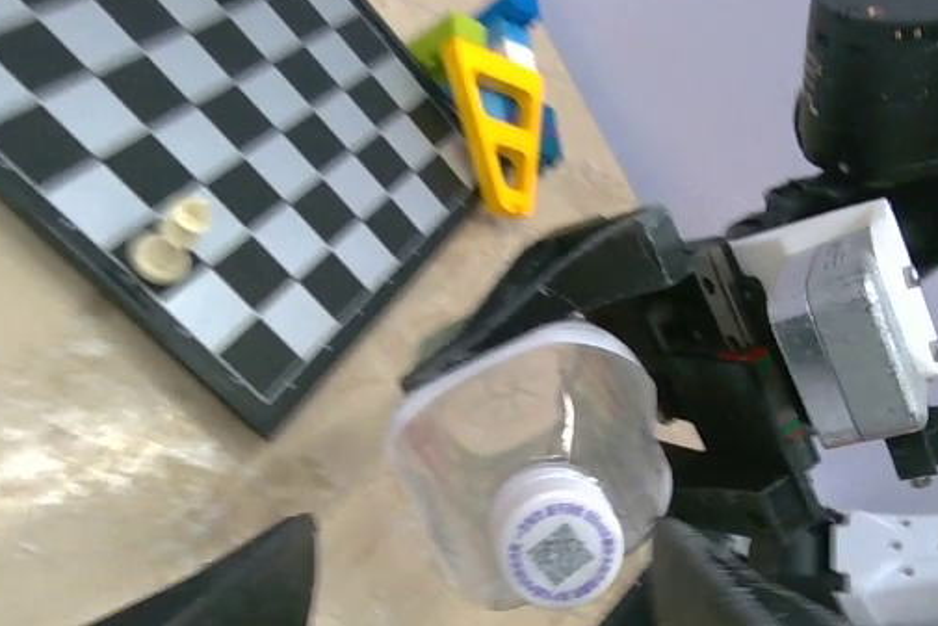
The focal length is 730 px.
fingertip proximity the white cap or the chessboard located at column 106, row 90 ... white cap
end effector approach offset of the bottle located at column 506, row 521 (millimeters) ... 9
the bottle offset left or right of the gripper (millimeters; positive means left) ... -5
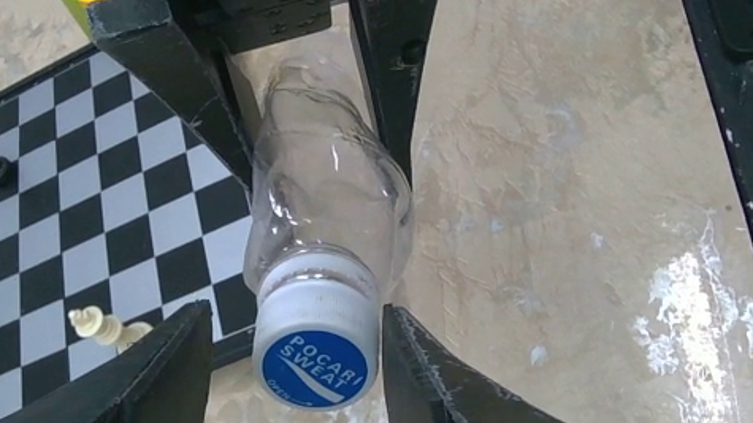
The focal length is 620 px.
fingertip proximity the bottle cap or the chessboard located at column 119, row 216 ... bottle cap
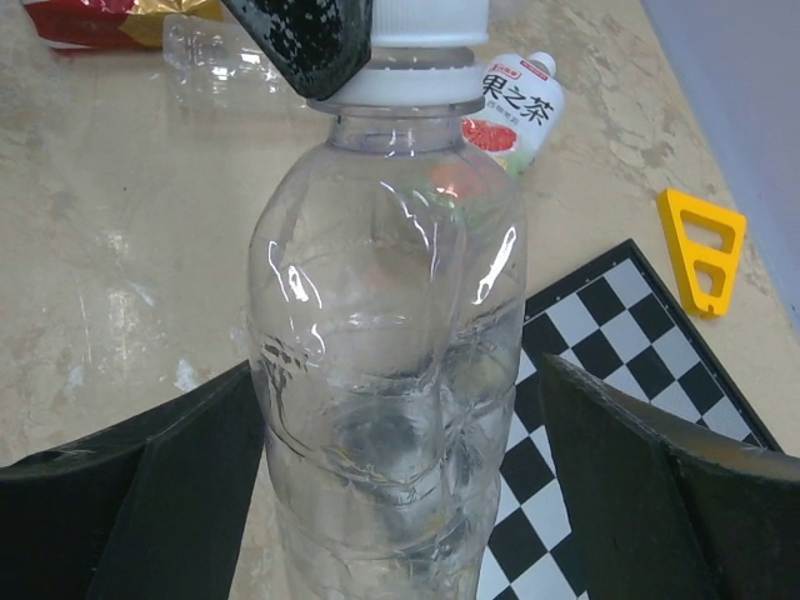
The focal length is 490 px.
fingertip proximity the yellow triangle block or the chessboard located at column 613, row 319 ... chessboard
